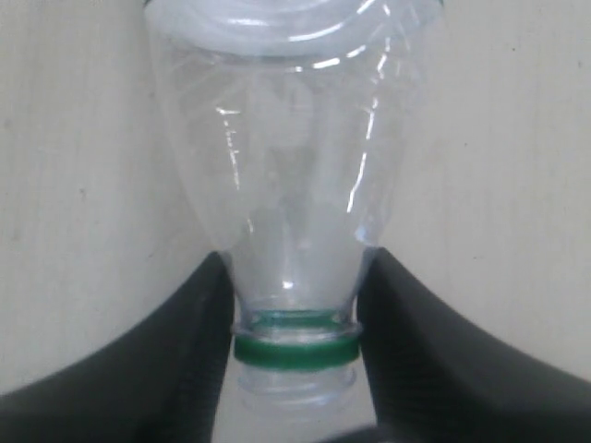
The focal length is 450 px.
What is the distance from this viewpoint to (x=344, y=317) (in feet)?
0.365

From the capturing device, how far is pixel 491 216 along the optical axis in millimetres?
152

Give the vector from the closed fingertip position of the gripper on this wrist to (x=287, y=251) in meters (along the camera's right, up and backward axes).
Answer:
(-0.003, 0.018, -0.002)

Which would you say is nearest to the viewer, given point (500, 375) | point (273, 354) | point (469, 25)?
point (500, 375)

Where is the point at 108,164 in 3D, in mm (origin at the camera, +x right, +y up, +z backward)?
(-59, 12, -147)

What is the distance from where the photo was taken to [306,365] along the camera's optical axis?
102mm

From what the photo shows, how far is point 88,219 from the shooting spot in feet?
0.475

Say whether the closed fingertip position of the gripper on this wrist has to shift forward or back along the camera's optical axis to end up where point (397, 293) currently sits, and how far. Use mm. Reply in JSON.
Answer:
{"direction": "back", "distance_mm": 26}

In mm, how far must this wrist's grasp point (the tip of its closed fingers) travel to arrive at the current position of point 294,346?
18

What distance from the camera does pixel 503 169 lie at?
0.504 feet

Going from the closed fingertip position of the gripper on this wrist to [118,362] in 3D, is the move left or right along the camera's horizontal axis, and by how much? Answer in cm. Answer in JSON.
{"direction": "left", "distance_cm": 2.8}

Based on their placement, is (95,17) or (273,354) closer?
(273,354)

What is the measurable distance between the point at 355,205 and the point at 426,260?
0.097ft

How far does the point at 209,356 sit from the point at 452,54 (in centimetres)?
12.5

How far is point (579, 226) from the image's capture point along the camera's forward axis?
0.502 feet

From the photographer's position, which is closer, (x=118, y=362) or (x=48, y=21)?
(x=118, y=362)

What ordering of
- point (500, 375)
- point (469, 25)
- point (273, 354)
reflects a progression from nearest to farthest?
point (500, 375)
point (273, 354)
point (469, 25)

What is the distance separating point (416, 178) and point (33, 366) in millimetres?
134

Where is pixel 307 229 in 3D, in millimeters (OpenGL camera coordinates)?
(4, -8, -129)

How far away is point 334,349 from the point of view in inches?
4.11

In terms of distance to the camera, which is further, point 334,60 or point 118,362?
point 334,60

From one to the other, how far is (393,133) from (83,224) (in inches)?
4.12

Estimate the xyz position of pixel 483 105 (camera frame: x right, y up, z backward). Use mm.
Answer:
(64, 32, -155)

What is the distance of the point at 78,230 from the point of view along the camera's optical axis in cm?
14.4

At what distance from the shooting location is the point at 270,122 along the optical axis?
0.146 m

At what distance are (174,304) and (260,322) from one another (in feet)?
0.079

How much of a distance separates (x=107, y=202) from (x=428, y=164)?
0.346 feet
